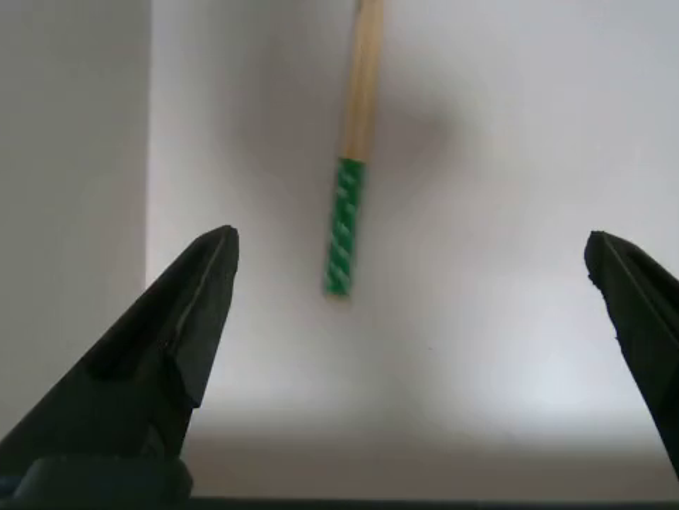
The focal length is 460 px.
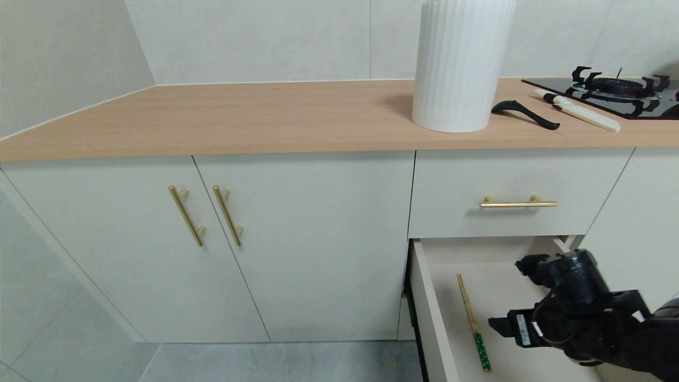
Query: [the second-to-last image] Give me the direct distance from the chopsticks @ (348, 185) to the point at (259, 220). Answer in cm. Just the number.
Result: 5.4
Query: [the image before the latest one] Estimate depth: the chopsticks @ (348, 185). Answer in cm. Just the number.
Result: 25.5
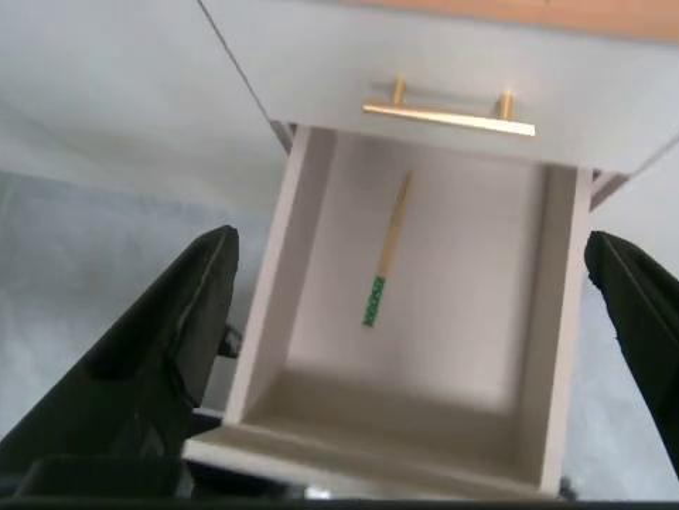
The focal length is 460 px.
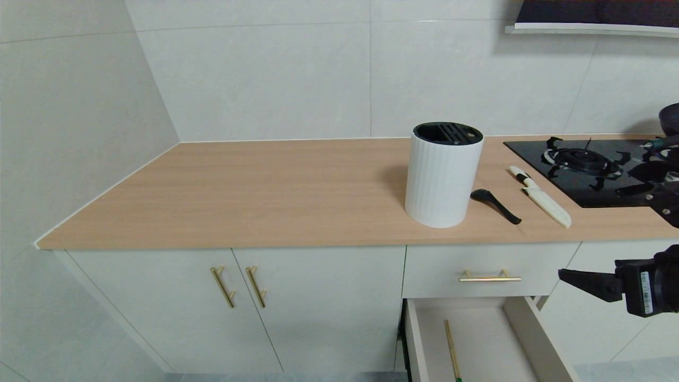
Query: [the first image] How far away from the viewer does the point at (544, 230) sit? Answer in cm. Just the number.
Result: 25.3
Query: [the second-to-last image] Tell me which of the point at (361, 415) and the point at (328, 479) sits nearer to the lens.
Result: point at (328, 479)
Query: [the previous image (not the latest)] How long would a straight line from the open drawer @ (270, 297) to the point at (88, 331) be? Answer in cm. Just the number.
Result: 73.1
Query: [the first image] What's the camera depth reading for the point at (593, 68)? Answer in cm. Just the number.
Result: 23.2
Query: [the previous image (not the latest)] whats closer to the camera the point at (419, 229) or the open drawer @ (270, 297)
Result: open drawer @ (270, 297)
